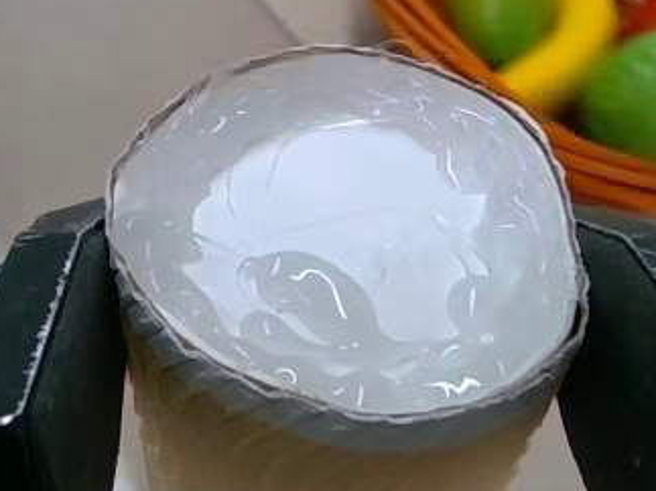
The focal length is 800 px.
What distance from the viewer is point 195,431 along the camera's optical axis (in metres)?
0.088

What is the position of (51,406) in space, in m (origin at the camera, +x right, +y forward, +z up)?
(-0.022, 0.064, -0.013)

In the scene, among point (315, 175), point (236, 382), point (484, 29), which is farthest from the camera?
point (484, 29)

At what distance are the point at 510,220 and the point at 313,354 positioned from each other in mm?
29

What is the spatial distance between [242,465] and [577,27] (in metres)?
0.377

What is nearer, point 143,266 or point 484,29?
point 143,266

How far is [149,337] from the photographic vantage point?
0.270 ft

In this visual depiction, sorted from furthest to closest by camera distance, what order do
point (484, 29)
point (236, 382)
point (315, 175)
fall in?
point (484, 29)
point (315, 175)
point (236, 382)

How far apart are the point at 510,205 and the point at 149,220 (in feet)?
0.136

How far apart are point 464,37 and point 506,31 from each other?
0.068ft

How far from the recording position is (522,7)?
40.1 centimetres

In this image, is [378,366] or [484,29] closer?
[378,366]

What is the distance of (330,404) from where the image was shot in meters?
0.077

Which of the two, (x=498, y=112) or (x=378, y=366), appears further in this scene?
(x=498, y=112)

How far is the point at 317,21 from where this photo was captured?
434mm

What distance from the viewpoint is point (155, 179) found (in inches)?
3.68

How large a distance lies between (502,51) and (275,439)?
351mm

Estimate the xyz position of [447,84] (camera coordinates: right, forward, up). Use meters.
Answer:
(0.016, 0.106, 0.021)

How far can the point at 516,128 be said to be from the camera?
102 mm

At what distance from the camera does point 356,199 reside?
0.095 m

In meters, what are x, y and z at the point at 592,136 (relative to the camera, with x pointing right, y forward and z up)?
(0.124, 0.383, 0.052)

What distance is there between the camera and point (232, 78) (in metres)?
0.106

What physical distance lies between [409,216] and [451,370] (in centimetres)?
2.1
